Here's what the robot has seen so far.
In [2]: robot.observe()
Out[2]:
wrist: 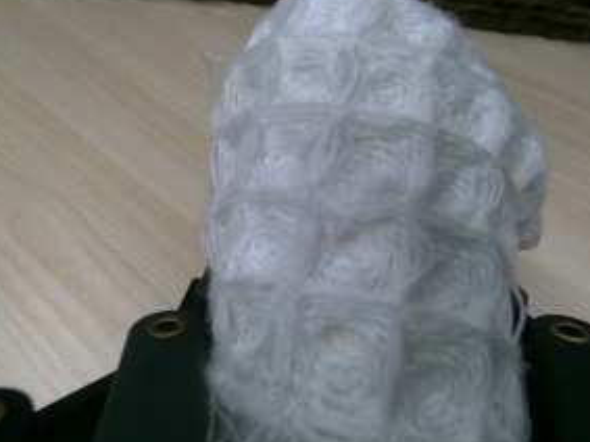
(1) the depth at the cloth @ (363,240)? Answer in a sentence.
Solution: The cloth @ (363,240) lies at roughly 2.5 in from the camera.
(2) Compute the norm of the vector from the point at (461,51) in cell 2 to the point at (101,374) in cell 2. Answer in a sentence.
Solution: As the crow flies, the point at (461,51) in cell 2 to the point at (101,374) in cell 2 is 4.7 in.
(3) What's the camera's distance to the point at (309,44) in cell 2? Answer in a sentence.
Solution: From the lens, the point at (309,44) in cell 2 is about 2.8 in away.
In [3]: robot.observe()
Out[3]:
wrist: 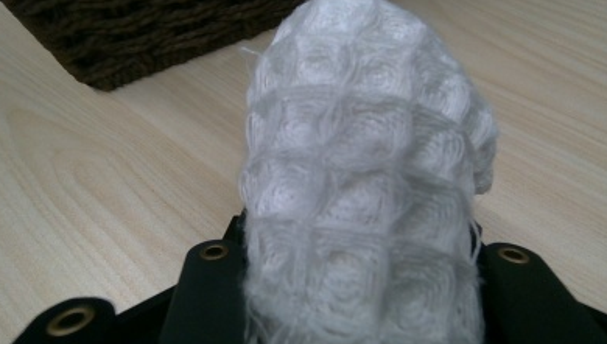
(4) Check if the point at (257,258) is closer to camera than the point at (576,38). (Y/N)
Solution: Y
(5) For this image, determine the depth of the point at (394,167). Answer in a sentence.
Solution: The estimated depth of the point at (394,167) from the camera is 2.5 in.
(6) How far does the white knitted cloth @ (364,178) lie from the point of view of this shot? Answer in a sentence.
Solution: As far as I can tell, the white knitted cloth @ (364,178) is 2.5 in from the camera.
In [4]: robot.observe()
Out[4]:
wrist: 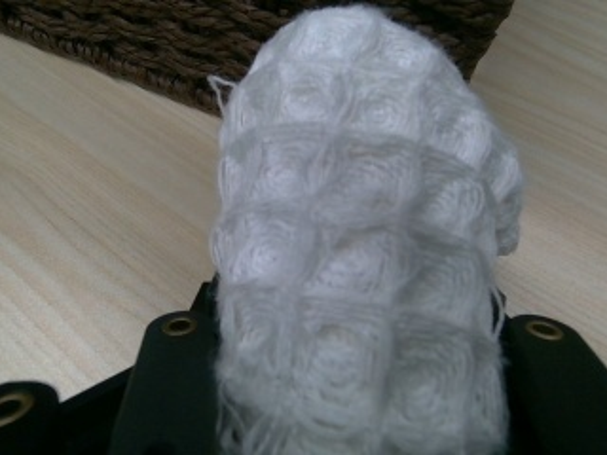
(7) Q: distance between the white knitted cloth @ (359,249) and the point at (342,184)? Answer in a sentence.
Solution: The white knitted cloth @ (359,249) and the point at (342,184) sit about 0.4 in from each other.
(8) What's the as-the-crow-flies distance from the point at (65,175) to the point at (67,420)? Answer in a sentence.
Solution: Going straight from the point at (65,175) to the point at (67,420) covers 4.3 in.
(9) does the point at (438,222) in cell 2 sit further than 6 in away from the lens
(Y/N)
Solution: N
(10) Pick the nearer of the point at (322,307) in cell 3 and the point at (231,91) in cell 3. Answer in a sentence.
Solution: Comparing the point at (322,307) in cell 3 with the point at (231,91) in cell 3, the nearer to the camera is the point at (322,307) in cell 3.
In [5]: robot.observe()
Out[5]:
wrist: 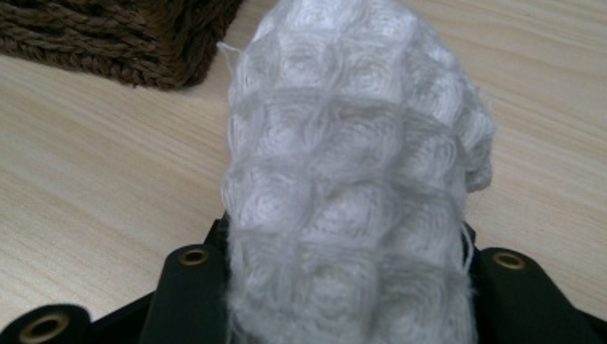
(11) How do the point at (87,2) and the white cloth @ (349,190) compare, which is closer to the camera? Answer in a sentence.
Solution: Checking the point at (87,2) against the white cloth @ (349,190), the one with less depth is the white cloth @ (349,190).
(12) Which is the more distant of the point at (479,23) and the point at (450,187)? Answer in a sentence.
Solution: Depth comparison of the point at (479,23) and the point at (450,187): the farther is the point at (479,23).
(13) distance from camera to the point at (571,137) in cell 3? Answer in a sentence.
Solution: The point at (571,137) in cell 3 has a depth from the camera of 5.9 in.
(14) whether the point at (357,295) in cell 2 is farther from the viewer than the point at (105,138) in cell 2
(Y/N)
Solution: N
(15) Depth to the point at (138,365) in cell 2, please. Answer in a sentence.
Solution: The point at (138,365) in cell 2 appears at a camera distance of 2.6 in.
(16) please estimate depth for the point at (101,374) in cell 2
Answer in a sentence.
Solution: The scene depth at the point at (101,374) in cell 2 is 5.0 in.
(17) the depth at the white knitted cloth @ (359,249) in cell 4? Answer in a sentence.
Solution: The white knitted cloth @ (359,249) in cell 4 sits 2.5 in from the camera.
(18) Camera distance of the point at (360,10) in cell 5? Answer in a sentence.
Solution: The point at (360,10) in cell 5 sits 2.8 in from the camera.
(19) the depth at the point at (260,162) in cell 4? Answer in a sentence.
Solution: The point at (260,162) in cell 4 lies at roughly 2.7 in from the camera.
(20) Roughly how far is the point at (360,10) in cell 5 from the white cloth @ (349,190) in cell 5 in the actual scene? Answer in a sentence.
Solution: As the crow flies, the point at (360,10) in cell 5 to the white cloth @ (349,190) in cell 5 is 1.5 in.
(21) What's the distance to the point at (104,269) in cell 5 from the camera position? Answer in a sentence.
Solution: From where the picture was taken, the point at (104,269) in cell 5 is about 4.4 in away.
